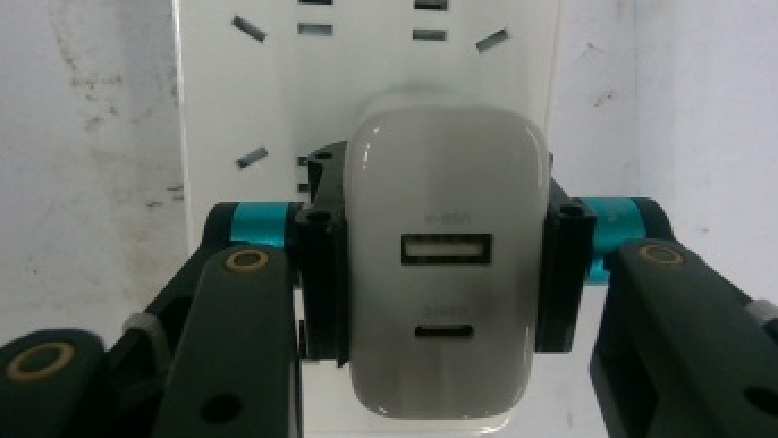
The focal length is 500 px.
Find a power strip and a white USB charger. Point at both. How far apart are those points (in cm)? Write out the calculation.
Power strip: pixel (370, 39), depth ≈ 10.9 cm
White USB charger: pixel (441, 266), depth ≈ 6.3 cm
Offset in the image plane ≈ 4.6 cm
Depth offset = 10.9 − 6.3 = 4.6 cm
Distance = √(offset in the image plane² + depth offset²) = √(4.6² + 4.6²) = 6.5 cm
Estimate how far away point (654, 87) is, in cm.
14.5
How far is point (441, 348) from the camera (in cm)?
6.6
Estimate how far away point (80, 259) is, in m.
0.149
